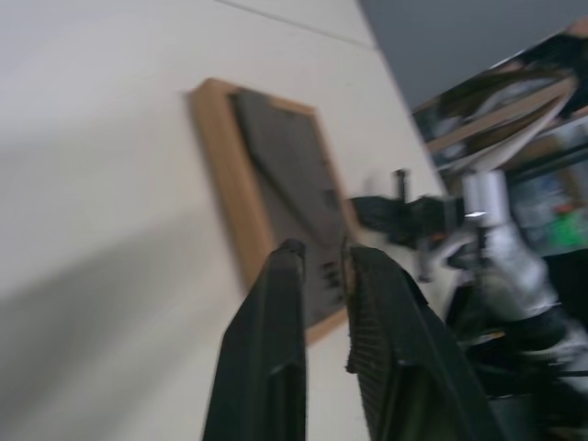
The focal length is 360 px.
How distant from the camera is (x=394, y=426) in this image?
0.066m

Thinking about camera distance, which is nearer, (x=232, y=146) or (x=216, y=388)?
(x=216, y=388)

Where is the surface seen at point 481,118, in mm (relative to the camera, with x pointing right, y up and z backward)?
(565, 313, -1094)

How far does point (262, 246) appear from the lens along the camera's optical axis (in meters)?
0.204

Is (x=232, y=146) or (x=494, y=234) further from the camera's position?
(x=494, y=234)

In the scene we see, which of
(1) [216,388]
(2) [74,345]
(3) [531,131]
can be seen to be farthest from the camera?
(3) [531,131]

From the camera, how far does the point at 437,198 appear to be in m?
0.342

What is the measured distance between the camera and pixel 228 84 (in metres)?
0.223

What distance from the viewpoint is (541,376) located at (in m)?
0.422

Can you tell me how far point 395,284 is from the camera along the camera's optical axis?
75 mm

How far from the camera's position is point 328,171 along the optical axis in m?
0.299

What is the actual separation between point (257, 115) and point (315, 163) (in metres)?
0.067

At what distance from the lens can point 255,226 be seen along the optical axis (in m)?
0.206

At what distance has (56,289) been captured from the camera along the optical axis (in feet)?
0.446

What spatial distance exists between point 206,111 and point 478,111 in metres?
1.104

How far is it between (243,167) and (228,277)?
63 millimetres

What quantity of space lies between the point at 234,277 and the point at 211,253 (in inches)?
0.79

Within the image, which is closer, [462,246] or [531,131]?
[462,246]

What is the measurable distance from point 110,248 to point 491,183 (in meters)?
0.294

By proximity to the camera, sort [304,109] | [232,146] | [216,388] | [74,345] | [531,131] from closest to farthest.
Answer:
[216,388] → [74,345] → [232,146] → [304,109] → [531,131]

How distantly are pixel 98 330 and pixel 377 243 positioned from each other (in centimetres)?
27.4

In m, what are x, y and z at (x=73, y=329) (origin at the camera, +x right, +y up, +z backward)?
(-0.085, -0.042, -0.136)

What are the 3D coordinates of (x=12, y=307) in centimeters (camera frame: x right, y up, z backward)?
(-9.9, -3.0, -12.4)
